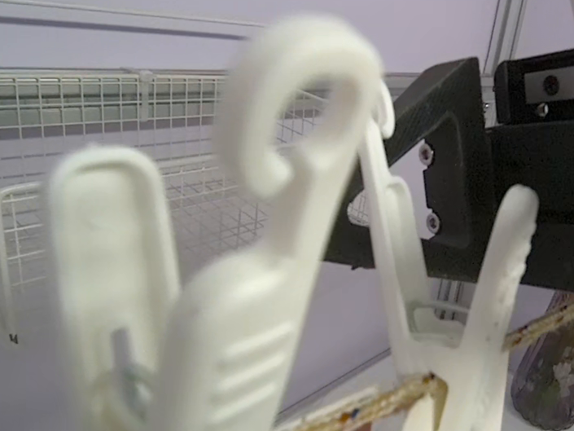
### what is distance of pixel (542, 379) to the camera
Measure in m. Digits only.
0.674

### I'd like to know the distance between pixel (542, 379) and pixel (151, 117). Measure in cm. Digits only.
56.4

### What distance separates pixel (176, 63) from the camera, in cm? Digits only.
46.7

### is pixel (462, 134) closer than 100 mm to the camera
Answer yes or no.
no

